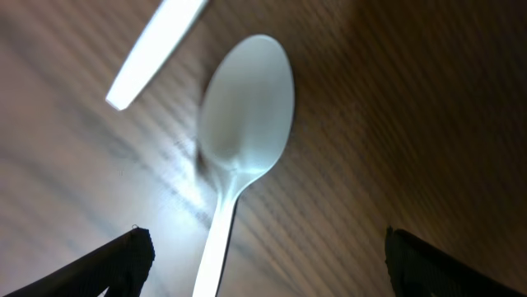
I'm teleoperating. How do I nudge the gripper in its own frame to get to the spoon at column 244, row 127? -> left: 0.8 centimeters / up: 3.0 centimeters / forward: 3.6 centimeters
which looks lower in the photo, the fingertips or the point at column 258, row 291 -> the point at column 258, row 291
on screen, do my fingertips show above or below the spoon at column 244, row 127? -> below
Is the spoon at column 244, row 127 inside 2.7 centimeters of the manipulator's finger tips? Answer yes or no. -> no
